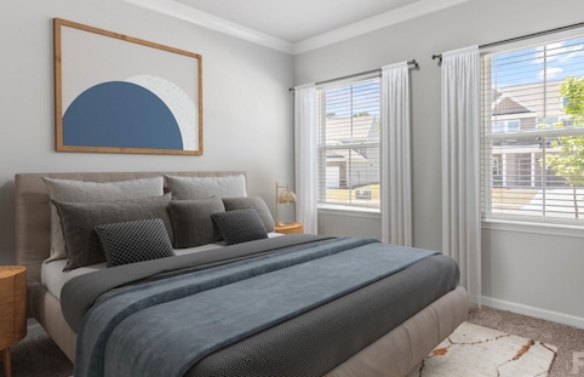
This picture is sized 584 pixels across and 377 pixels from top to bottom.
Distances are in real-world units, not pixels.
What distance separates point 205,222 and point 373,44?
2.57m

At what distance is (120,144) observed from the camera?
3439mm

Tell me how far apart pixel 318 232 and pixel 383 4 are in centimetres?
261

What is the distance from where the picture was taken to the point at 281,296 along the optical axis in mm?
1786

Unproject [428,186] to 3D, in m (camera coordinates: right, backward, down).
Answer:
(1.32, -3.71, -0.03)

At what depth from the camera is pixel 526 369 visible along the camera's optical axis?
2.31 meters

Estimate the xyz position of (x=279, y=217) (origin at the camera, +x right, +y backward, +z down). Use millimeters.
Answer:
(-150, -4820, 352)

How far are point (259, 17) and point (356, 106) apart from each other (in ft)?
4.64

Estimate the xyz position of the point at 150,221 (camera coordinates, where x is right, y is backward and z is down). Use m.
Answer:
(-0.96, -2.74, 0.22)

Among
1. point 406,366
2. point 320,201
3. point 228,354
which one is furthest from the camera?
point 320,201

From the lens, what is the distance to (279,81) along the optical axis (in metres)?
4.76

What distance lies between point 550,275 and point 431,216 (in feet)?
3.49

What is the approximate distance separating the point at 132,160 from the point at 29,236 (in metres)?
1.01

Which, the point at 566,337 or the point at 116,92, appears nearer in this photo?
the point at 566,337

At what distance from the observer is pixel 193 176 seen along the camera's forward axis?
3.83 meters

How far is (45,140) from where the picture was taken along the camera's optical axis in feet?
10.0

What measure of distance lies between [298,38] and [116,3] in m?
2.05

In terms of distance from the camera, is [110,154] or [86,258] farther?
[110,154]

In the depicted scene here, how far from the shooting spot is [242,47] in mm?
4349

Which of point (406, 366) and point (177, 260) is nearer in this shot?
point (406, 366)

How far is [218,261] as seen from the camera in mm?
2381

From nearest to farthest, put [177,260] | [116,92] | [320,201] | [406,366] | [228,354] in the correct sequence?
[228,354]
[406,366]
[177,260]
[116,92]
[320,201]

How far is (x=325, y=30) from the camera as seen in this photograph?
4404mm
